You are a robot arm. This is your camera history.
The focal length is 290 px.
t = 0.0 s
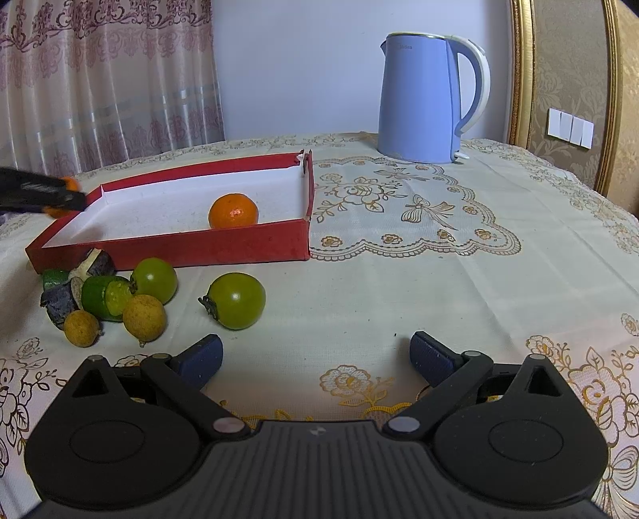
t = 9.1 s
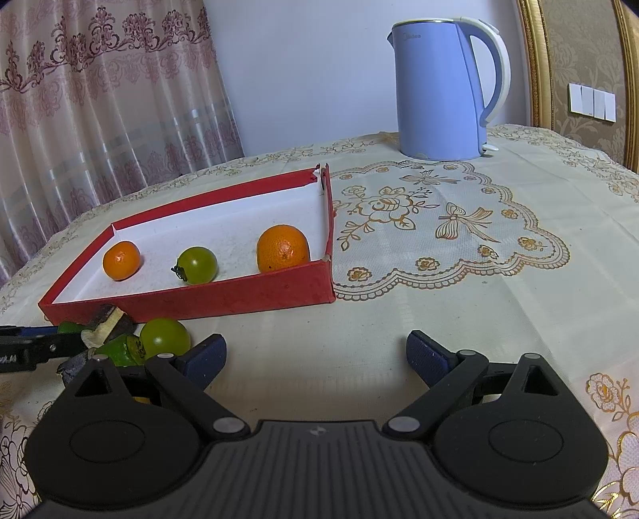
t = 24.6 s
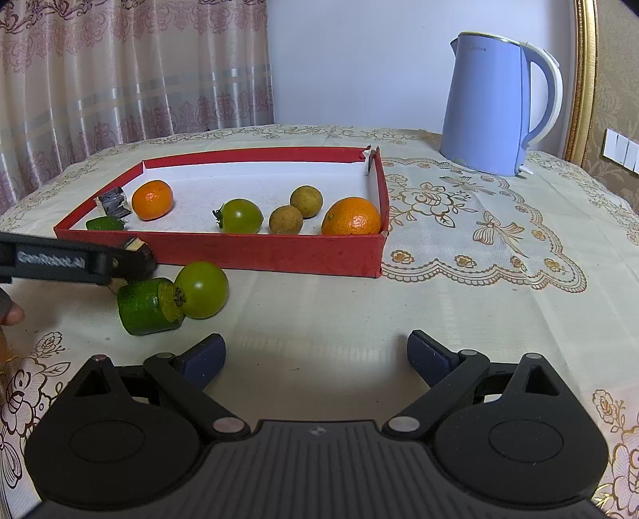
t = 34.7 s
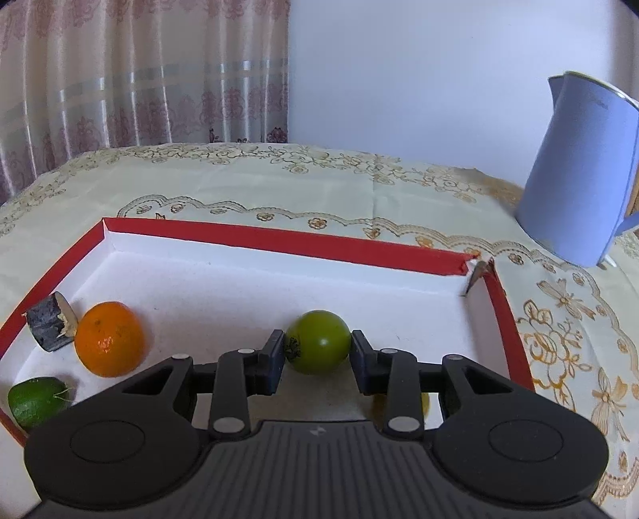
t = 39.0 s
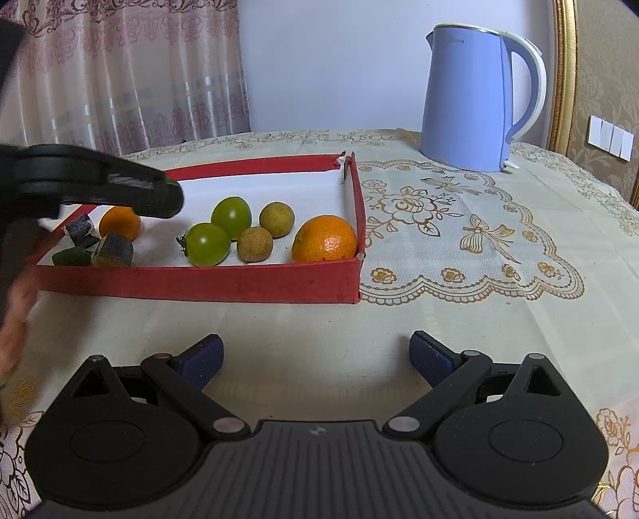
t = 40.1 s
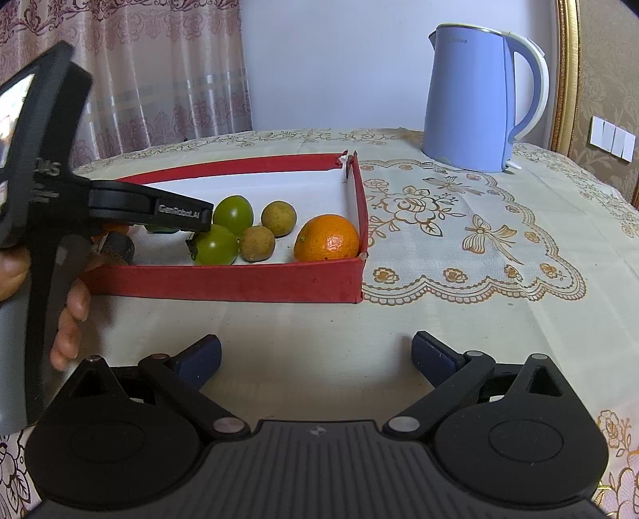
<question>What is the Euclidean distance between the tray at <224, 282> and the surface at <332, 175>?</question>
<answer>~7.6 inches</answer>
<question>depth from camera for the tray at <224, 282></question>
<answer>I'd estimate 6.8 inches.</answer>
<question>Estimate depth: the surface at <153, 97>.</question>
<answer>Close to 32.3 inches.</answer>
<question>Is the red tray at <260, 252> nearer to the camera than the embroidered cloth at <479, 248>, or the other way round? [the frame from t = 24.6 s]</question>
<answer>Looks like the red tray.</answer>
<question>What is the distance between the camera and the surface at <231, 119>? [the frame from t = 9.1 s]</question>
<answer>Roughly 48.4 inches.</answer>
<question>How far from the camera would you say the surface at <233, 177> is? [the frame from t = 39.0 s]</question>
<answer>Approximately 12.6 inches.</answer>
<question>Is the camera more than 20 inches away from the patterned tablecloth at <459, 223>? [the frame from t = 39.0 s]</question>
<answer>No.</answer>
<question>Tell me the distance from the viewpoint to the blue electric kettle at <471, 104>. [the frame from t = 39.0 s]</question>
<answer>Roughly 13.4 inches from the viewpoint.</answer>
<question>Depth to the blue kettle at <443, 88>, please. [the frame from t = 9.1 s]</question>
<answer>The blue kettle at <443, 88> sits about 13.7 inches away.</answer>
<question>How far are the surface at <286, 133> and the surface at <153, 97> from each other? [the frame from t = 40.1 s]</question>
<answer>Around 26.4 inches.</answer>
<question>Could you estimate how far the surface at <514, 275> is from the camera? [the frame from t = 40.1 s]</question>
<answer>About 7.6 inches.</answer>
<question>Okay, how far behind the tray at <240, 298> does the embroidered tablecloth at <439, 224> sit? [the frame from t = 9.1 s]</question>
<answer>2.4 inches.</answer>
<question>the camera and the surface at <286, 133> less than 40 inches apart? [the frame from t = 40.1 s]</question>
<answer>Yes.</answer>
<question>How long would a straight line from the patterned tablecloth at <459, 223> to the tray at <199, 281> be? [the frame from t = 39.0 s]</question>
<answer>About 9.0 inches, straight-line.</answer>
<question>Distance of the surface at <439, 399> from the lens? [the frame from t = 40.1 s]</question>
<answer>Depth: 2.5 inches.</answer>
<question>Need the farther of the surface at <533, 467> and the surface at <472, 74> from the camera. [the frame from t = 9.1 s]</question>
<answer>The surface at <472, 74> is the more distant one.</answer>
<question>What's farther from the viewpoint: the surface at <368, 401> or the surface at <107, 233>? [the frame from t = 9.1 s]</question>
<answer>My answer is the surface at <107, 233>.</answer>
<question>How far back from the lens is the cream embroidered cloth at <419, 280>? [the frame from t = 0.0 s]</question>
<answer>I'd estimate 8.0 inches.</answer>
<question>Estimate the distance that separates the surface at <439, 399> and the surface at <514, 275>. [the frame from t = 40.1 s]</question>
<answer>The distance is about 7.1 inches.</answer>
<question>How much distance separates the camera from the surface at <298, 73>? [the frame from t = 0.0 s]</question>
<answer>39.8 inches from the camera.</answer>
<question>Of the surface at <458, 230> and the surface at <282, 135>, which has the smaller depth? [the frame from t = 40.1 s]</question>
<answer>The surface at <458, 230> is nearer the lens.</answer>
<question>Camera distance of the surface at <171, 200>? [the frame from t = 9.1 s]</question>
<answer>About 19.3 inches from the camera.</answer>
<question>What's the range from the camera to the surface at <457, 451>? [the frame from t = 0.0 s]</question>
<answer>I'd say 1.7 inches.</answer>
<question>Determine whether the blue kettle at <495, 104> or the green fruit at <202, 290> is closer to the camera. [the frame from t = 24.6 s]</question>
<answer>Pretty sure it's the green fruit.</answer>
